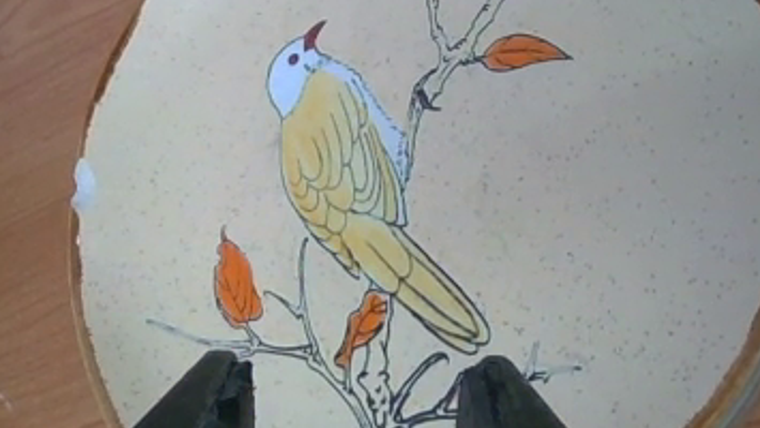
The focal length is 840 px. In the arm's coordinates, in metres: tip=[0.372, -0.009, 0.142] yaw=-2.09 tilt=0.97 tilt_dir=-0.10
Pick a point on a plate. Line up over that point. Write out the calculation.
Plate: pixel (472, 95)
Spot straight below the gripper: (591, 404)
Gap right in the picture ≈ -0.021 m
Gap up in the picture ≈ 0.071 m
Picture right, in the arm's axes = (cos(yaw), sin(yaw)) = (cos(-2.09), sin(-2.09)) = (-0.496, -0.868)
Picture up, in the arm's axes = (-sin(yaw), cos(yaw)) = (0.868, -0.496)
Move = gap right × picture right + gap up × picture up = -0.021 × (-0.496, -0.868) + 0.071 × (0.868, -0.496) = (0.072, -0.017) m
Target = tip + move = (0.372, -0.009) + (0.072, -0.017) = (0.444, -0.026) m
Distance to move = √(0.072² + (-0.017)²) = 0.074 m
Lined up to begin with (within 0.02 m)? 0.074 ≥ 0.02, so no
